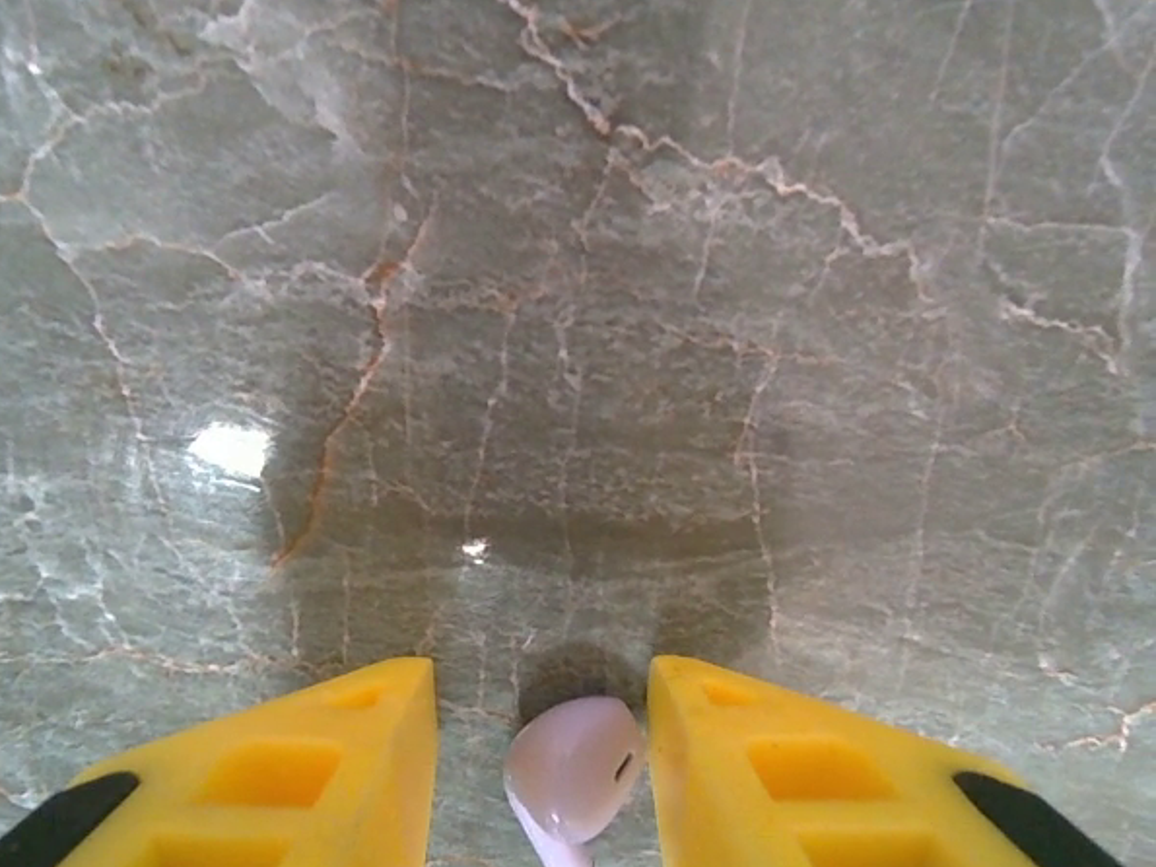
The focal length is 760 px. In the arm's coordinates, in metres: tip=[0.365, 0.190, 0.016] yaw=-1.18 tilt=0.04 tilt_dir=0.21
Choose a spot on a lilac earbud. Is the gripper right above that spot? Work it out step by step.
Lilac earbud: at (576, 761)
Where the gripper would land: (545, 689)
Gap right in the image ≈ 0.004 m
Gap up in the image ≈ -0.004 m
Image right, in the arm's axes = (cos(yaw), sin(yaw)) = (cos(-1.18), sin(-1.18)) = (0.381, -0.925)
Image up, in the arm's axes = (-sin(yaw), cos(yaw)) = (0.925, 0.381)
Move = gap right × image right + gap up × image up = 0.004 × (0.381, -0.925) + (-0.004) × (0.925, 0.381) = (-0.002, -0.005) m
Target = tip + move = (0.365, 0.190) + (-0.002, -0.005) = (0.363, 0.185) m
Distance to move = √((-0.002)² + (-0.005)²) = 0.005 m
Lined up (within 0.02 m)? 0.005 < 0.02, so yes
